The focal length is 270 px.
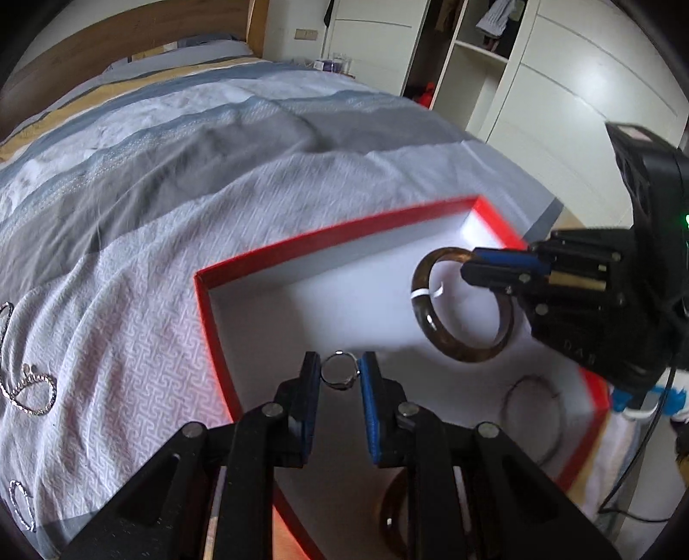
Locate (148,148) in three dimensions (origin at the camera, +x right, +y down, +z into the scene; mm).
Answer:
(-240, -177, 230)

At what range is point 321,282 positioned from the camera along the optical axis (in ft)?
0.520

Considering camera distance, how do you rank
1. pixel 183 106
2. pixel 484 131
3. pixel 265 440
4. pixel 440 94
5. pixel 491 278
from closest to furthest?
pixel 265 440
pixel 491 278
pixel 183 106
pixel 484 131
pixel 440 94

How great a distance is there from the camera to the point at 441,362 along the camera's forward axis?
0.146 m

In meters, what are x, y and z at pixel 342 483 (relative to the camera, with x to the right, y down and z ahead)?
(0.001, 0.091, 0.100)

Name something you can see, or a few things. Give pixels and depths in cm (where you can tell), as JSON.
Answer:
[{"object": "thin wire bangle", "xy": [534, 413]}, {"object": "small silver ring", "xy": [340, 372]}, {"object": "red box", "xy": [327, 232], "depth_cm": 13.6}, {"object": "dark brown bangle", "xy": [463, 342]}]

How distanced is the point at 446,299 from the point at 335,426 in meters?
0.111

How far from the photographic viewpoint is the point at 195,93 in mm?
394

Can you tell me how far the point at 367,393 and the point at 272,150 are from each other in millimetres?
248

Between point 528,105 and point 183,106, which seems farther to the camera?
point 528,105

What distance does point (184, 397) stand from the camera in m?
0.108

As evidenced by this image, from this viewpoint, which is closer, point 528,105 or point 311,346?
point 311,346

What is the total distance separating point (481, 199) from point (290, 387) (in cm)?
19.1

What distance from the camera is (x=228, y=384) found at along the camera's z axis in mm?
95

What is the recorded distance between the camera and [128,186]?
184 mm

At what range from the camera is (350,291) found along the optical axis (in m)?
0.160

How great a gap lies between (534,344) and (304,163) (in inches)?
9.65

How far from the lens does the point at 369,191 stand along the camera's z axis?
215 millimetres
